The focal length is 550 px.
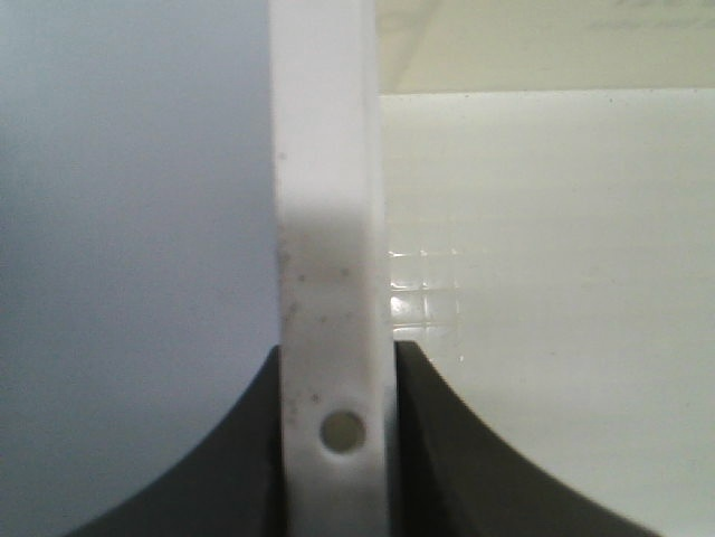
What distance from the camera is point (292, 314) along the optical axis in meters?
0.080

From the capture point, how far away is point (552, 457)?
0.281 m

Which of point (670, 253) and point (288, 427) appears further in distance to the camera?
point (670, 253)

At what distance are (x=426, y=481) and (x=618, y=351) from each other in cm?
24.5

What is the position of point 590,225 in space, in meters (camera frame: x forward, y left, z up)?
(0.298, -0.132, 0.010)

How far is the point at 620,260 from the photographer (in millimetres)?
295

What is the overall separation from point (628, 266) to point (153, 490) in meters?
0.288

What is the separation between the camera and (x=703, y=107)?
31.7cm

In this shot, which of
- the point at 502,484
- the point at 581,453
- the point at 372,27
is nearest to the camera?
the point at 502,484

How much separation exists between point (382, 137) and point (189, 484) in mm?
260

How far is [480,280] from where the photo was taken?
0.973 feet

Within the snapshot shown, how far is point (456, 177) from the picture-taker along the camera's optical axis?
0.303 metres

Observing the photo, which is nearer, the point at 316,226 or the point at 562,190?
the point at 316,226

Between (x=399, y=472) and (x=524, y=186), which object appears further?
(x=524, y=186)

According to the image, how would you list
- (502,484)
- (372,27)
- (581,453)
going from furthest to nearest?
(581,453) > (372,27) > (502,484)

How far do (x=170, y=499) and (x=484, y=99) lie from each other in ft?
0.923

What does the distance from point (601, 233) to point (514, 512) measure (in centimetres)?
26.6

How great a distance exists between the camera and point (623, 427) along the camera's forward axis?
11.13 inches

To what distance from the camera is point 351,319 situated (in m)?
0.080

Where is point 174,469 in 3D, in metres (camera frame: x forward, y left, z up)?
(0.075, 0.023, -0.030)

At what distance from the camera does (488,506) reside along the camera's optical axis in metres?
0.063

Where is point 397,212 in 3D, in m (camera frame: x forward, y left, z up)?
(0.306, -0.029, 0.017)
